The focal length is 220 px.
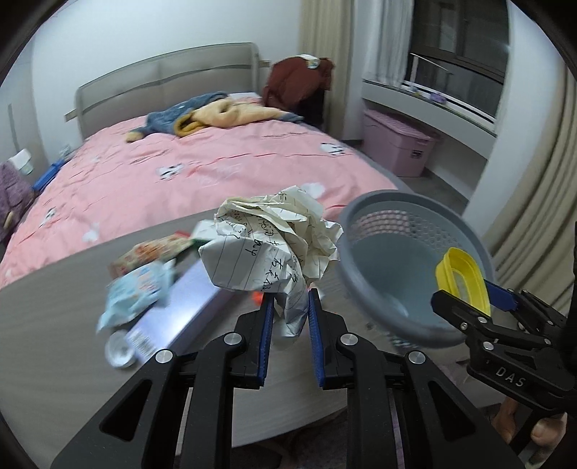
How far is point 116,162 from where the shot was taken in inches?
26.38

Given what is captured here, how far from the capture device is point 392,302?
47.9 cm

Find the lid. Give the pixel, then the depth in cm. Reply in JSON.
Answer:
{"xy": [461, 281], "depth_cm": 16.6}

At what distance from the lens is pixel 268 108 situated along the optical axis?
101.4cm

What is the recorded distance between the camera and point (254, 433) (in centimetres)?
13.7

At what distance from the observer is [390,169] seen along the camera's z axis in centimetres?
174.6

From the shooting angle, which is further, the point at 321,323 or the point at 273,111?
the point at 273,111

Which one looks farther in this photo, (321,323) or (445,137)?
(445,137)

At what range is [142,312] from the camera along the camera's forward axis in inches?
7.70

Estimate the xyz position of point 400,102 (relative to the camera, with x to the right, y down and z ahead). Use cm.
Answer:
(96.6, -125.4, 146.3)

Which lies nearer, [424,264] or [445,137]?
[424,264]

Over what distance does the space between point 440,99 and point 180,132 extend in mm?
2115

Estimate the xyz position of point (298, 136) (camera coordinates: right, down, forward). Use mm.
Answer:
(38, -446, 827)

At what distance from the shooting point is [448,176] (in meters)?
1.652

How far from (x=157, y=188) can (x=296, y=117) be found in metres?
0.946

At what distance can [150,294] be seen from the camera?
177 millimetres

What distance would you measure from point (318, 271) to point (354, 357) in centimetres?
6.1

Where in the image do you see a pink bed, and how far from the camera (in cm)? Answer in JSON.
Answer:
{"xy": [216, 170], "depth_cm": 52.3}

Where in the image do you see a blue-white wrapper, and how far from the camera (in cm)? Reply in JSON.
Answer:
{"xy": [137, 288], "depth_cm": 18.8}

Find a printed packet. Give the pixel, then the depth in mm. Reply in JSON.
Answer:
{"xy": [151, 252], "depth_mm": 231}

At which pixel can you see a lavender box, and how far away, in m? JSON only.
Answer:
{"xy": [180, 307], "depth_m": 0.185}

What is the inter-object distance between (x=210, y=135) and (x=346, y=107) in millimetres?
1630

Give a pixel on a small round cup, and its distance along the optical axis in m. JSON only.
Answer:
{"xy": [118, 349], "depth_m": 0.167}
